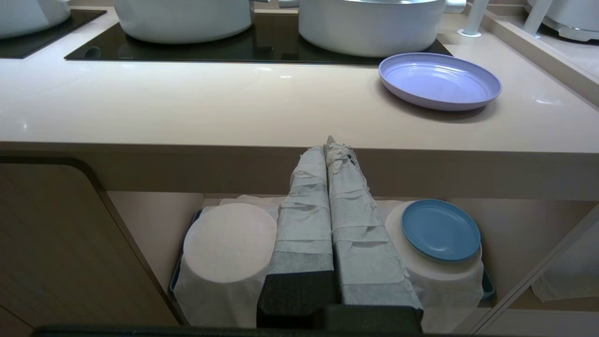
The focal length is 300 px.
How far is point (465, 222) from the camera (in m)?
0.778
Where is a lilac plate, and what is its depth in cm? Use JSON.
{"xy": [433, 80], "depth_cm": 53.7}
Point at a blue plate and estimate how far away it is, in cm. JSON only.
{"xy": [441, 232], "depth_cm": 77.7}
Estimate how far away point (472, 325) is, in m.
0.804
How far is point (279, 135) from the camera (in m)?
0.403
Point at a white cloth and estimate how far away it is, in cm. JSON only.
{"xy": [568, 281], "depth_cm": 77.7}
